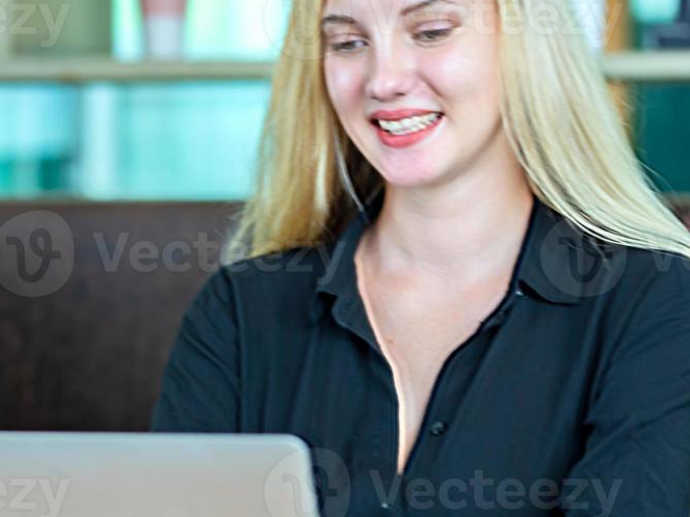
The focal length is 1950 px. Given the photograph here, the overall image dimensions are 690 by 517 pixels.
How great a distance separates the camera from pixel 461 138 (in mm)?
1589

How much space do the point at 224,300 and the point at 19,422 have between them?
107 centimetres

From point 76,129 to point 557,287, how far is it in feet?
6.85

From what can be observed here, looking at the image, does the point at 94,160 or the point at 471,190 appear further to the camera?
the point at 94,160

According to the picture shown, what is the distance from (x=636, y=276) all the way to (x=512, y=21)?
9.4 inches

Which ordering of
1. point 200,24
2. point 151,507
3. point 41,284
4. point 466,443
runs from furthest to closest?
1. point 200,24
2. point 41,284
3. point 466,443
4. point 151,507

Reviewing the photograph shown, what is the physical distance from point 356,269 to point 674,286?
0.96ft

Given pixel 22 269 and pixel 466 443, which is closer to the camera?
pixel 466 443

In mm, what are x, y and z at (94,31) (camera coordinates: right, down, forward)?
(-429, -388, 3350)

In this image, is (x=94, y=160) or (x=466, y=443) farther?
(x=94, y=160)

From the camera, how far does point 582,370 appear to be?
4.98 ft

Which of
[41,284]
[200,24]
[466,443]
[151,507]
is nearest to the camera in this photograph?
[151,507]

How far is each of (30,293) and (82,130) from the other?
0.84 metres

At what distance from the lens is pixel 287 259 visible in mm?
1724

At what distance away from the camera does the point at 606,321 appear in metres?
1.52

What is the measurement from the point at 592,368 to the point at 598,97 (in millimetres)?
250

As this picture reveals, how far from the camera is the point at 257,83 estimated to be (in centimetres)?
318

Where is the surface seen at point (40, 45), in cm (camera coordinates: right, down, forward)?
(-51, -36, 328)

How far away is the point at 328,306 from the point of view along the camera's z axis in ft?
5.44

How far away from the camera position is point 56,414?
2.70 metres

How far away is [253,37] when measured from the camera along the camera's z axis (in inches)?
134

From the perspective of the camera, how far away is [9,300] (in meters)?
2.73

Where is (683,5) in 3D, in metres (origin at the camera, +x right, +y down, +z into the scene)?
(0.51, -0.38, 2.91)
